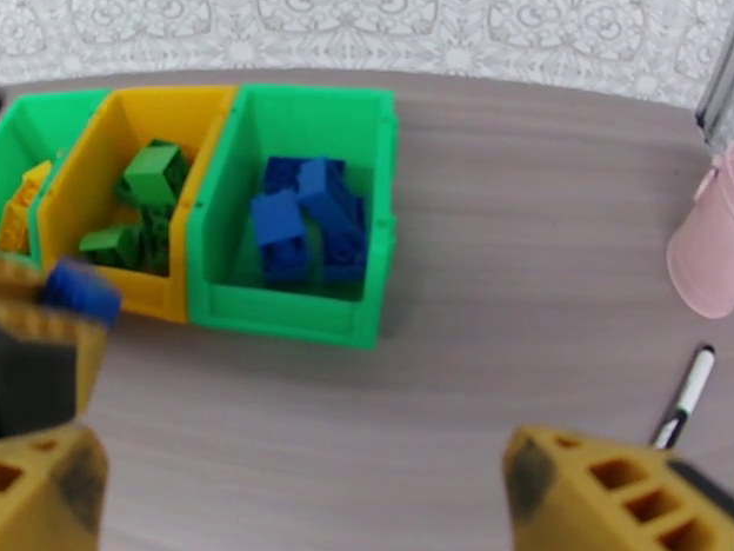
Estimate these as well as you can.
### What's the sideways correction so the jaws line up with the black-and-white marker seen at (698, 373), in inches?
Right: 11.1in

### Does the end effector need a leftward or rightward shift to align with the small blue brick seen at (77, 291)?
Left

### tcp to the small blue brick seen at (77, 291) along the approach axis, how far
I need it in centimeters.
9.5cm

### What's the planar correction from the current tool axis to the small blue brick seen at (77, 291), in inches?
Left: 3.9in and down: 1.1in

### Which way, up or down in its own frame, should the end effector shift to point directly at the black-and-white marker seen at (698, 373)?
Down

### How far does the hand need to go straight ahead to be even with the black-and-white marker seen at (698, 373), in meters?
0.116m

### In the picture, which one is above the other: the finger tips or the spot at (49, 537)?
The finger tips

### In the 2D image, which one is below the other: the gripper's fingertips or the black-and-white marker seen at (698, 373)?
The gripper's fingertips

